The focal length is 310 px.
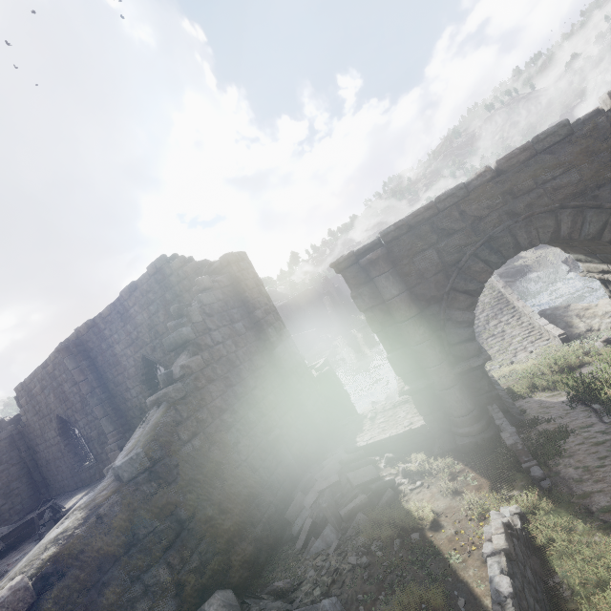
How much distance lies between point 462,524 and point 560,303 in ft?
71.9

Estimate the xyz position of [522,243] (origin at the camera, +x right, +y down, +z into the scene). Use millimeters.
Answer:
(4741, -1344, 6668)

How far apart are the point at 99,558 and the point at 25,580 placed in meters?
0.92

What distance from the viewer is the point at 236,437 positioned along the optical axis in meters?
7.73

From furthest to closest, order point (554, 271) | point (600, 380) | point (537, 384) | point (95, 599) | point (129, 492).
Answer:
point (554, 271), point (537, 384), point (600, 380), point (129, 492), point (95, 599)

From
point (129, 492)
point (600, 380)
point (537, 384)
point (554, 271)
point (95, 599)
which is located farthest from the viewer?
point (554, 271)

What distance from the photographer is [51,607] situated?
3.98 metres

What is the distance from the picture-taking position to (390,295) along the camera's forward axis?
7379 millimetres

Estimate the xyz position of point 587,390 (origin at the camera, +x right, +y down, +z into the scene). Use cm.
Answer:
(635, 192, 688)

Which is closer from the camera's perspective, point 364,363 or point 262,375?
point 262,375

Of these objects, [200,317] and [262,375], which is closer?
[200,317]

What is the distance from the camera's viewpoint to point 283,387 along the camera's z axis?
33.3 feet

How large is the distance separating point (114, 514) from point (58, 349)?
12389 mm

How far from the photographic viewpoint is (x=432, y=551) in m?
4.99

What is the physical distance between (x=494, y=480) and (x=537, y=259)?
31.6 meters

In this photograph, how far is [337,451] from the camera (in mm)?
9242

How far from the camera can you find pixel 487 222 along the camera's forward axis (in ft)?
22.4

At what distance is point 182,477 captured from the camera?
6.18m

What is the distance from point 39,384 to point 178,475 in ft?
52.3

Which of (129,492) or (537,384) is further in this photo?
(537,384)

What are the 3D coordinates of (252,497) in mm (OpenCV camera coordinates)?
(-1262, 4582, 7277)

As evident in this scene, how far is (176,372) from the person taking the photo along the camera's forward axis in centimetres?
756

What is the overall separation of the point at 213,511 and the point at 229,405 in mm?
2383
